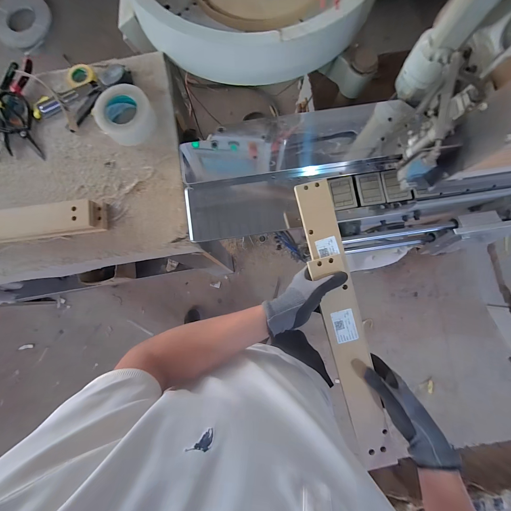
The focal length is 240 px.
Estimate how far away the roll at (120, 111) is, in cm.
57.3
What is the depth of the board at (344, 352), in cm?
45.6
